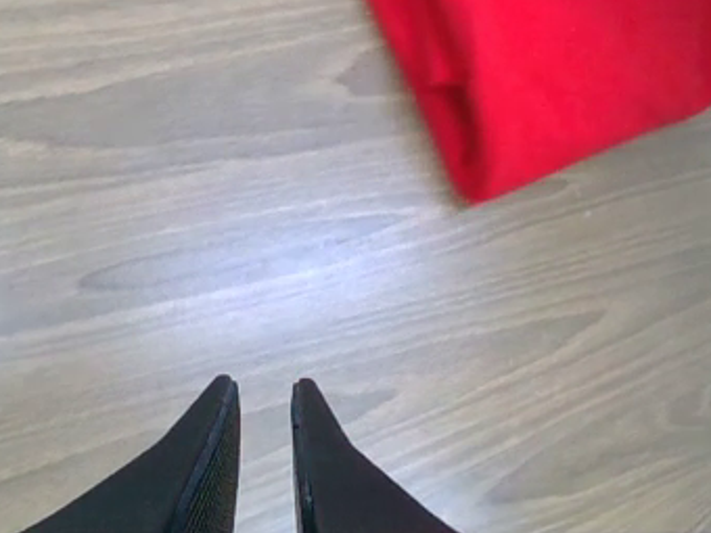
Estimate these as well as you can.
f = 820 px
Measured from the camera, point column 707, row 11 is 18.8 inches away.
In camera coordinates, point column 678, row 49 has a depth of 18.4 inches.
Point column 431, row 124 sits 16.3 inches from the camera.
From the camera's viewpoint, the closer of point column 162, row 475 and point column 76, row 61 is point column 162, row 475.
